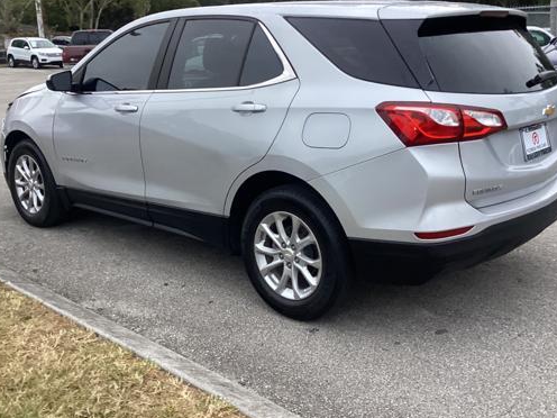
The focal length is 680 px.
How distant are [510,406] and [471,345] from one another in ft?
1.93

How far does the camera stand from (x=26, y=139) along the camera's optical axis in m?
5.70

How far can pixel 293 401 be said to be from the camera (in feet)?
10.3

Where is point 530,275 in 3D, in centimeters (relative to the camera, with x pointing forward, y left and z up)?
(457, -168, -45)

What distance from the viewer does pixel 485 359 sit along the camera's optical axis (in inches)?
138

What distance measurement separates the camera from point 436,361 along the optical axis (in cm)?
351

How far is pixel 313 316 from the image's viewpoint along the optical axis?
3.88 m

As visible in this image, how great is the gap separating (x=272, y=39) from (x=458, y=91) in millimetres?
1157

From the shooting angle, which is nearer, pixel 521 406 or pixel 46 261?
pixel 521 406

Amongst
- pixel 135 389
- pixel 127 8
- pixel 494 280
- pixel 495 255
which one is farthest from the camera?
pixel 127 8

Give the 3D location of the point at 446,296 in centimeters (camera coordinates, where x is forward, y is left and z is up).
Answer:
(429, -105, -54)

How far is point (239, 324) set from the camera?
13.1 ft

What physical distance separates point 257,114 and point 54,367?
1.72 meters

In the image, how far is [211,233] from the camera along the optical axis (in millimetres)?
4313

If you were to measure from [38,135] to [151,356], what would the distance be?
112 inches

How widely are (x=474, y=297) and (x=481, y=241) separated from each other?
0.92 metres

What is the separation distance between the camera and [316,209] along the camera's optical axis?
12.0 ft

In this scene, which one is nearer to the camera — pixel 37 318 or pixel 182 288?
pixel 37 318

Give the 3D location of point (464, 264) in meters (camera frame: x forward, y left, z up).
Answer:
(3.49, -0.95, -0.28)

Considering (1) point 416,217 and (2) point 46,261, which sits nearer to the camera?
(1) point 416,217

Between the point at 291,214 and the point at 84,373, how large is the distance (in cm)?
137

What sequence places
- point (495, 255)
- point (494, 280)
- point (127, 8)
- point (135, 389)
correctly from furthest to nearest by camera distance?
point (127, 8) > point (494, 280) > point (495, 255) > point (135, 389)

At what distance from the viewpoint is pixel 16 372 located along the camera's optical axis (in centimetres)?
319
